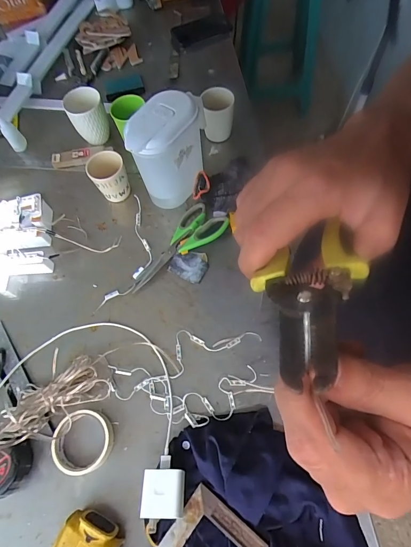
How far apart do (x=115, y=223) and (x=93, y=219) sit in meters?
0.053

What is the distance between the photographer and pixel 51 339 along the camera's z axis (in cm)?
59.5

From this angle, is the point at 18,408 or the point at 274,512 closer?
the point at 274,512

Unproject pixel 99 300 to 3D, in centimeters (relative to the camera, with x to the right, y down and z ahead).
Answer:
(-20.0, 5.2, 62.0)

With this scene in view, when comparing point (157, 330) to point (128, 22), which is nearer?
point (157, 330)

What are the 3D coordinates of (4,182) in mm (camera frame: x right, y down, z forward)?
(-462, -209, 761)

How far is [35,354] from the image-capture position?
23.21 inches

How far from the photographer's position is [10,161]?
0.797 metres

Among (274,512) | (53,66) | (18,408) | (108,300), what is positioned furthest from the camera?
(53,66)

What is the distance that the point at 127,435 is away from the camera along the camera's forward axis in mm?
534

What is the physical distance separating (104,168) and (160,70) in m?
0.390

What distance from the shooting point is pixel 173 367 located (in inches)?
22.07

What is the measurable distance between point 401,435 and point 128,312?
0.514 meters

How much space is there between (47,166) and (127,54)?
1.337ft

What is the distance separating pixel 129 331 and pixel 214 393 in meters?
0.185

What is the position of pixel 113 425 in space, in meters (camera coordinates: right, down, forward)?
(-0.149, 0.248, 0.539)

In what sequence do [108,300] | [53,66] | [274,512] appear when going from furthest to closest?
[53,66] → [108,300] → [274,512]

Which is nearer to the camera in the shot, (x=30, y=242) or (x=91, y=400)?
(x=91, y=400)

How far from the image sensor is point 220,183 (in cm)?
68.0

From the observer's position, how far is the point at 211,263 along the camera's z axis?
630 mm

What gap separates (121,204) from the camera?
2.309ft

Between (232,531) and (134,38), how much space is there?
1161mm

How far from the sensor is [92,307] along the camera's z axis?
0.615 m
